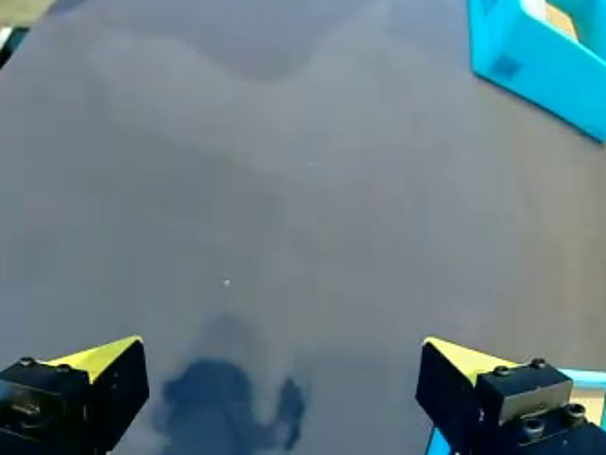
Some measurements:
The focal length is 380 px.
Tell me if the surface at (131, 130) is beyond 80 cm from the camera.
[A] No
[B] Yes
[A] No
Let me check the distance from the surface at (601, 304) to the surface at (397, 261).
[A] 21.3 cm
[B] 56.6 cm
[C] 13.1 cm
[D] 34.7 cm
[D] 34.7 cm
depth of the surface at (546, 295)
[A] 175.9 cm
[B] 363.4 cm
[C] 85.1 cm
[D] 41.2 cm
[D] 41.2 cm
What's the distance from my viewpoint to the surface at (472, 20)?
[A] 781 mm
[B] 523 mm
[B] 523 mm
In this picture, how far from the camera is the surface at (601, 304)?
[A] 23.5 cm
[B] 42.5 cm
[B] 42.5 cm
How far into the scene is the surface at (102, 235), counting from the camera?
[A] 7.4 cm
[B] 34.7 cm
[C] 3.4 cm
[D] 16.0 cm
[B] 34.7 cm
